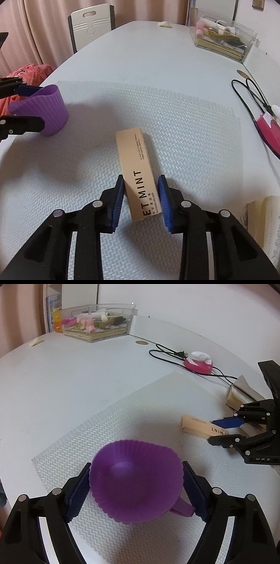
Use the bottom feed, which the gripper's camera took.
Input: The fluted purple silicone cup at (135,480) — depth?
Output: about 10.5 centimeters
Input: The spot at pixel (149,365) — depth?
Output: about 31.2 centimeters
Input: The spot at pixel (137,430) — depth?
Output: about 18.6 centimeters
Input: The spot at pixel (157,439) — depth?
Output: about 18.0 centimeters
Input: The spot at pixel (133,320) — depth?
Output: about 42.3 centimeters
